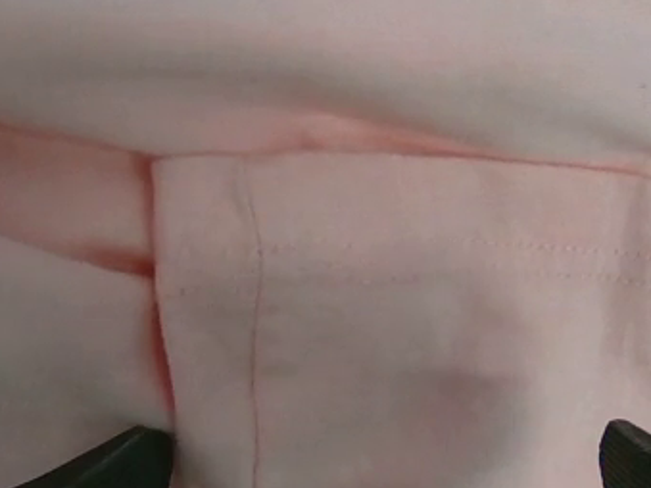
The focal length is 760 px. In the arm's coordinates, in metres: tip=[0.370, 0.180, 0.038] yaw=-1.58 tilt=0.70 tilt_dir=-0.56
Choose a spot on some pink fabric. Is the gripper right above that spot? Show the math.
Pink fabric: pixel (375, 198)
Spot straight below the gripper: (363, 420)
Error right in the image ≈ 0.003 m
Error up in the image ≈ 0.046 m
Image right, in the arm's axes = (cos(yaw), sin(yaw)) = (cos(-1.58), sin(-1.58)) = (-0.009, -1.000)
Image up, in the arm's axes = (-sin(yaw), cos(yaw)) = (1.000, -0.009)
Move = error right × image right + error up × image up = 0.003 × (-0.009, -1.000) + 0.046 × (1.000, -0.009) = (0.046, -0.003) m
Goal = tip + move = (0.370, 0.180) + (0.046, -0.003) = (0.416, 0.177) m
Length of the move = √(0.046² + (-0.003)²) = 0.046 m
Lined up (within 0.02 m)? 0.046 ≥ 0.02, so no
